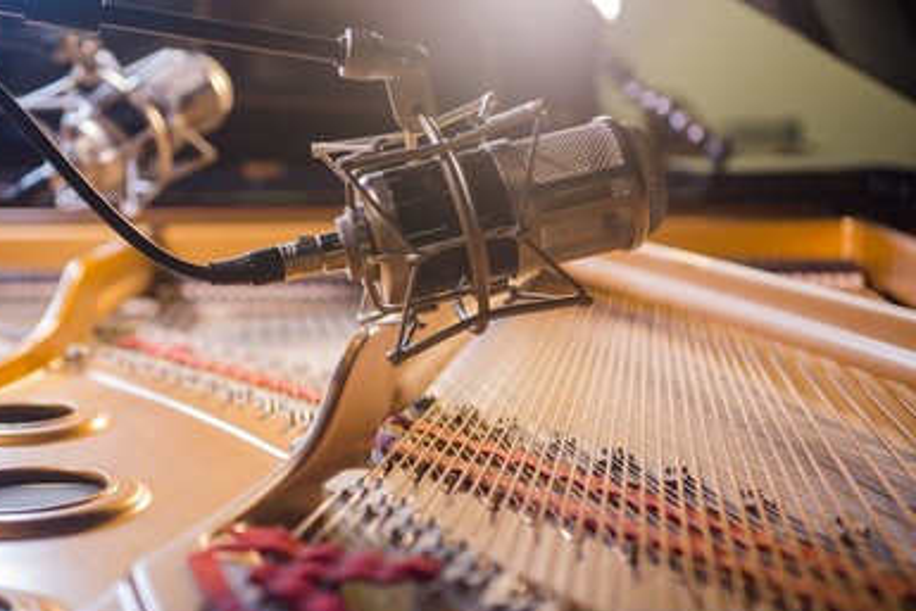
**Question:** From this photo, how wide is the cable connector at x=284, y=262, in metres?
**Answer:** I'd estimate 0.018 metres.

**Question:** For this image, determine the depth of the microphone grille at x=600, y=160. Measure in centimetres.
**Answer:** That's 89.8 centimetres.

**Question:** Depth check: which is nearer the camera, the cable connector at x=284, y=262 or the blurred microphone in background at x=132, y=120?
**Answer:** That's the cable connector.

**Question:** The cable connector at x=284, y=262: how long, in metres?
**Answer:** Maybe 0.070 metres.

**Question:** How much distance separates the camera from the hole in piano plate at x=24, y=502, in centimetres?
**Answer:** 96.1 centimetres, roughly.

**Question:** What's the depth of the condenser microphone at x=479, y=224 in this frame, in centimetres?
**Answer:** That's 84.8 centimetres.

